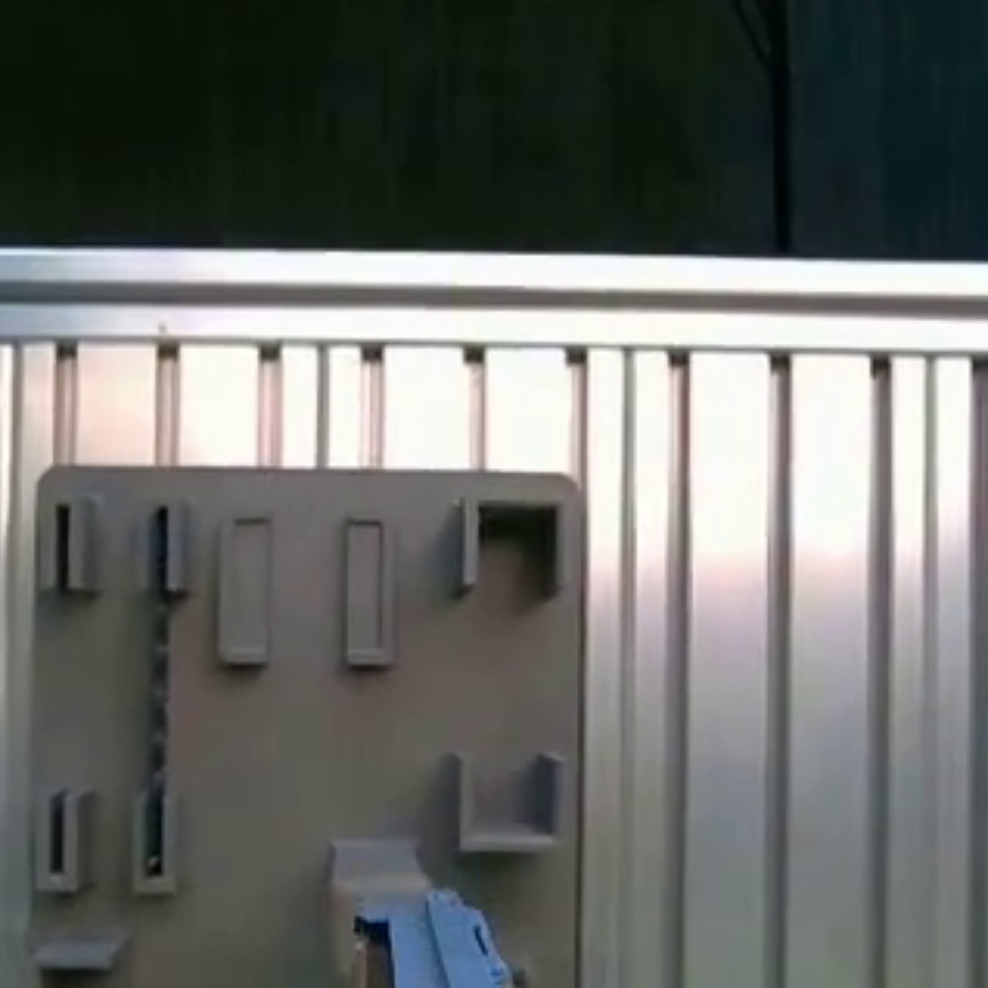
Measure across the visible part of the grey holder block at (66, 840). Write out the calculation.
Real size ≈ 3.7 cm
Endpoints: (66, 790), (66, 893)
Size in the image = 893 − 790 = 103 px
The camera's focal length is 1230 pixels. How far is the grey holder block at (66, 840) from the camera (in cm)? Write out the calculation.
Depth = focal length × real size / size in the image = 1230 × 3.7 / 103 = 44.2 cm
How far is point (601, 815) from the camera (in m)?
0.476
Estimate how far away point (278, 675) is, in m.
0.464
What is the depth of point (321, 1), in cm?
128.9
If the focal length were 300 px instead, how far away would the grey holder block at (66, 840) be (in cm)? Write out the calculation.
Depth = focal length × real size / size in the image = 300 × 3.7 / 103 = 10.8 cm
